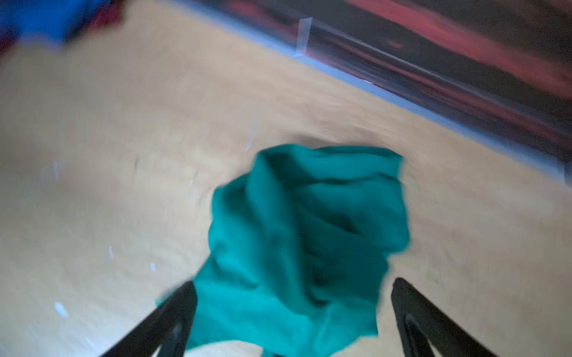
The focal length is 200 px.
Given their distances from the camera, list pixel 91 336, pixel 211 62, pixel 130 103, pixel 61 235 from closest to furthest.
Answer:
pixel 91 336 < pixel 61 235 < pixel 130 103 < pixel 211 62

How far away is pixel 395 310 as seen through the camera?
0.296ft

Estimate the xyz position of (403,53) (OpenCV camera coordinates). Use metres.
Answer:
(0.156, -0.152, 0.267)

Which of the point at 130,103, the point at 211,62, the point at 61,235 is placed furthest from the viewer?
the point at 211,62

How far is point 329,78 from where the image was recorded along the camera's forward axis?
31.8cm

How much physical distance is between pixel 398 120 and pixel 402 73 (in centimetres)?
6.1

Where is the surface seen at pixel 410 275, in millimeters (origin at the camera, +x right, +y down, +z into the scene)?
(146, 111, 236)

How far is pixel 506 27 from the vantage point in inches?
8.08

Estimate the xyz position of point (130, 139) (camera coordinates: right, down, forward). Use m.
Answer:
(-0.195, -0.042, 0.249)

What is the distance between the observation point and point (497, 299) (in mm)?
240

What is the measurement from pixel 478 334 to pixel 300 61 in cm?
40.4

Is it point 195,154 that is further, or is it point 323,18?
point 323,18

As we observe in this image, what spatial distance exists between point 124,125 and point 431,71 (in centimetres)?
40.9

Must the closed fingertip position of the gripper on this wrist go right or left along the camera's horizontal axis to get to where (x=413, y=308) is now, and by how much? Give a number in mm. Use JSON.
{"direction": "right", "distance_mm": 50}

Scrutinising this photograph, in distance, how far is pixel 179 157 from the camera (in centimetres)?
24.8

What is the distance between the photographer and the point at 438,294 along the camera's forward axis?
9.18 inches

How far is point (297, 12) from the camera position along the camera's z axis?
0.283 m

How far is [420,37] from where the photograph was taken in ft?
0.802

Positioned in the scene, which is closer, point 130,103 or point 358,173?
point 358,173

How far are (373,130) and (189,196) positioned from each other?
0.263 m

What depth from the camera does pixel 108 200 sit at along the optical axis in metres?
0.224

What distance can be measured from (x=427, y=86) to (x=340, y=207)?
21.9 centimetres

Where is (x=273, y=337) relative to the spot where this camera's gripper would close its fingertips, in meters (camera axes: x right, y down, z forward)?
(-0.010, 0.084, 0.083)

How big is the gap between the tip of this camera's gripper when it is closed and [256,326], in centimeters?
12.0

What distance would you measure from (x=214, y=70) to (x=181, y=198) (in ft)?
0.601

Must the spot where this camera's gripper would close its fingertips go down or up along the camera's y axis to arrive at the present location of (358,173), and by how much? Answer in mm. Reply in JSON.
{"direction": "up", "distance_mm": 52}

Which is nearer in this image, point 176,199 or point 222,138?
point 176,199
